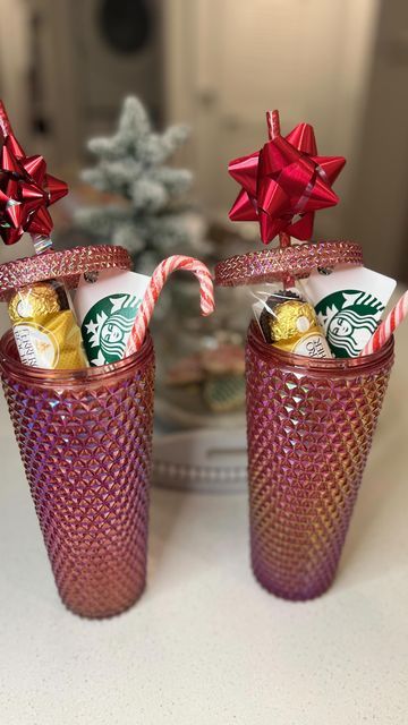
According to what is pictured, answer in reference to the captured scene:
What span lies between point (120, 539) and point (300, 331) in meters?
0.21

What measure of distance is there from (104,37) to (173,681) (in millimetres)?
4211

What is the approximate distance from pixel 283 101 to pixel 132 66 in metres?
1.45

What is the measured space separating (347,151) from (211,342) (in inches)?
95.1

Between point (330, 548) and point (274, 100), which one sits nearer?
point (330, 548)

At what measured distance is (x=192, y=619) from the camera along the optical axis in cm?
50

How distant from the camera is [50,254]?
38 cm

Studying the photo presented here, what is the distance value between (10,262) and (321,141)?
2.98 meters

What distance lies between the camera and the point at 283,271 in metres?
0.39

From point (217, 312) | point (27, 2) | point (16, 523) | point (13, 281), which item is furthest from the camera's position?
point (27, 2)

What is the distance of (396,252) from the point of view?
9.00 feet

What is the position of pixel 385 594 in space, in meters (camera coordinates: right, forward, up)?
(0.16, 0.53, -0.20)

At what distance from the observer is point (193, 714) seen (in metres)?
0.43

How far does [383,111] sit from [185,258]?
256 centimetres

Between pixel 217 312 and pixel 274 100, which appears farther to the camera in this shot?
pixel 274 100

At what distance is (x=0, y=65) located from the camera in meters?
3.05

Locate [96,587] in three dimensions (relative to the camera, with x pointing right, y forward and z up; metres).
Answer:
(-0.09, 0.49, -0.18)

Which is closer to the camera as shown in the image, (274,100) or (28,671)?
(28,671)

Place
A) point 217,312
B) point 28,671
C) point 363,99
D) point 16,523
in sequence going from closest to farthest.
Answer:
point 28,671, point 16,523, point 217,312, point 363,99

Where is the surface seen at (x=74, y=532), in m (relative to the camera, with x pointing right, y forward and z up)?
(-0.10, 0.46, -0.13)

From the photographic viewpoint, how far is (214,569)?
1.81 feet

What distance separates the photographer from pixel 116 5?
363 centimetres

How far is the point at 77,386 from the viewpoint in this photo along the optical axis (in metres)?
0.39
